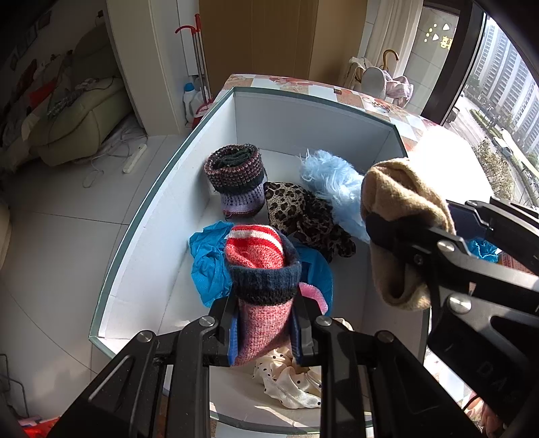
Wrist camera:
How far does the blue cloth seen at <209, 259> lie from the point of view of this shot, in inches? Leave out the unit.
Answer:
7.1
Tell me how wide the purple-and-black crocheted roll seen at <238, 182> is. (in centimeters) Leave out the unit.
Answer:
5.4
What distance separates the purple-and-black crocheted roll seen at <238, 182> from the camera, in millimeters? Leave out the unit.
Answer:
187
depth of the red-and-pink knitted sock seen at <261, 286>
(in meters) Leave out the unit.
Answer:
0.081
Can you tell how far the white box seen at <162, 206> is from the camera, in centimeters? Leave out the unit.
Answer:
14.3
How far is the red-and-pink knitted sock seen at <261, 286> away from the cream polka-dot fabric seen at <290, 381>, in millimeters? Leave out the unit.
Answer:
82
